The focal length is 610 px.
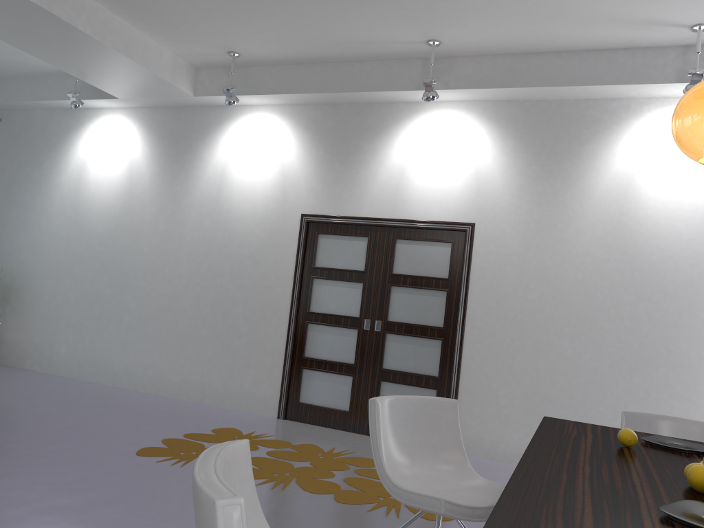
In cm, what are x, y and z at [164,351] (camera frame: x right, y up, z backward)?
(-203, -95, -662)

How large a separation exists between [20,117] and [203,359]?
416 centimetres

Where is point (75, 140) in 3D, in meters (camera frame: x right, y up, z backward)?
(-3.35, 1.50, -7.41)

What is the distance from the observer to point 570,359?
5123 mm

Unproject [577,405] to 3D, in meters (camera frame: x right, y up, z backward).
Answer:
(1.88, -1.18, -5.06)

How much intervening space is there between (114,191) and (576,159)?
5.05 m

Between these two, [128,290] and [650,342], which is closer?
[650,342]

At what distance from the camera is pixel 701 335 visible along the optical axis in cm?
479

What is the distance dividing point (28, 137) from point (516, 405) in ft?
21.8

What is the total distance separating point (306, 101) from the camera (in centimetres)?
620

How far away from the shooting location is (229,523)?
47.1 inches

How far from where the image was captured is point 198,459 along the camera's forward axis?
4.76 ft

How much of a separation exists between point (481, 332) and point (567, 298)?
78 centimetres

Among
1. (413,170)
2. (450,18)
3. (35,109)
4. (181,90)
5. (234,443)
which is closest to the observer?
(234,443)

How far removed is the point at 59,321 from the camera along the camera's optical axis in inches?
284

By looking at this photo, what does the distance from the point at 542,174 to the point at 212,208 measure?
3412 millimetres

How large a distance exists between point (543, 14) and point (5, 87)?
645 cm

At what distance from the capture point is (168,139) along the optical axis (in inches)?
271

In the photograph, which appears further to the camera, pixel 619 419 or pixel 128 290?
pixel 128 290

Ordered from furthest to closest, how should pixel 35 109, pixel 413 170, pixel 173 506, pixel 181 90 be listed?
pixel 35 109 → pixel 181 90 → pixel 413 170 → pixel 173 506

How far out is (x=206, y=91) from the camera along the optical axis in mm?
6401

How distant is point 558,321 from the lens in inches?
204

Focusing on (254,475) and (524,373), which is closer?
(254,475)
